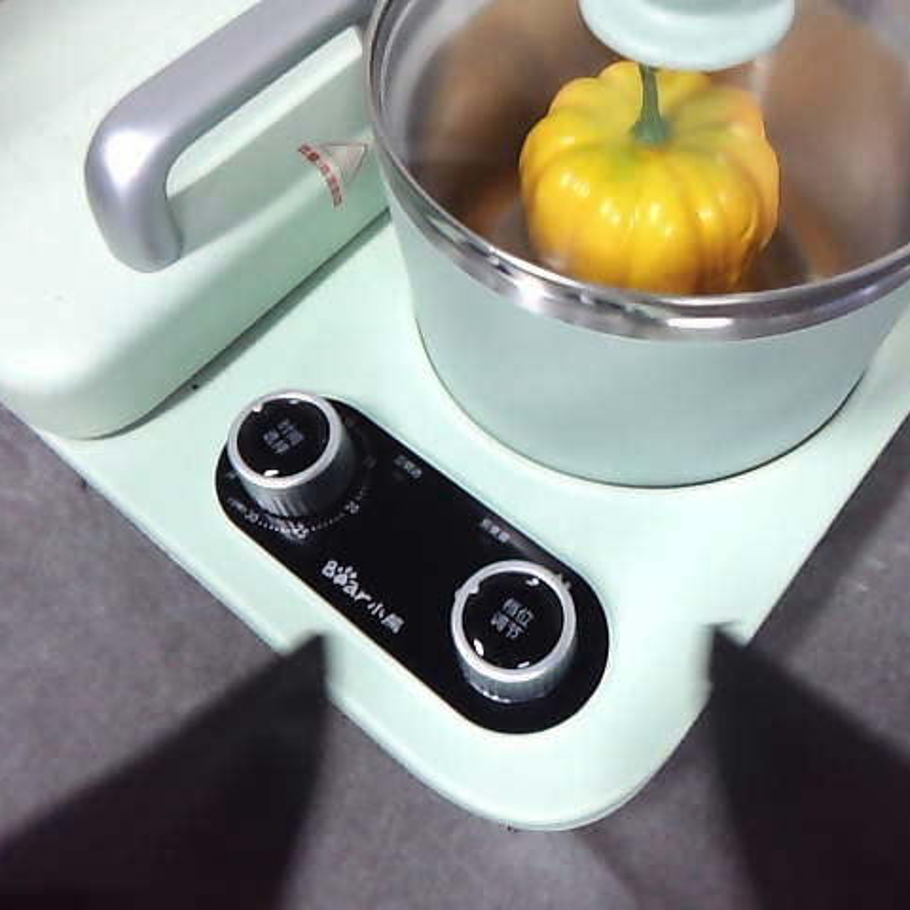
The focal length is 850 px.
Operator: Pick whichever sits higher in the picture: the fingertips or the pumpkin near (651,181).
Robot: the pumpkin near (651,181)
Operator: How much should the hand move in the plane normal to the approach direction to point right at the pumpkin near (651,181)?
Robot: right 1.6 in, up 2.2 in
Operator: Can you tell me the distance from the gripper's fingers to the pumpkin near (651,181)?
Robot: 6.8 in
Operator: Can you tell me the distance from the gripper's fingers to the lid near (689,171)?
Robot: 7.0 in
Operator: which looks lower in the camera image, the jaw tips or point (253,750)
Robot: point (253,750)
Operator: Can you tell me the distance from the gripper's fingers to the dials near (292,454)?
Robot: 5.5 in
